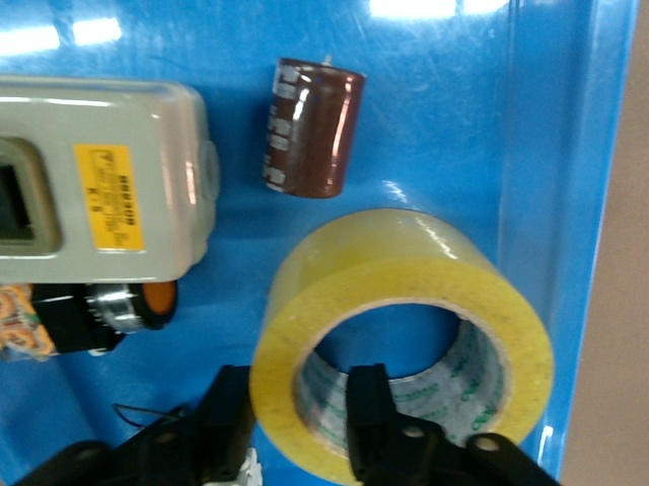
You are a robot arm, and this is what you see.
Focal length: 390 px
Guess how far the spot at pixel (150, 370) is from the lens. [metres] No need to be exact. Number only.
0.20
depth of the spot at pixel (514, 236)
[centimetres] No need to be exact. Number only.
16
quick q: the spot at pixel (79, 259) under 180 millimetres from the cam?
yes
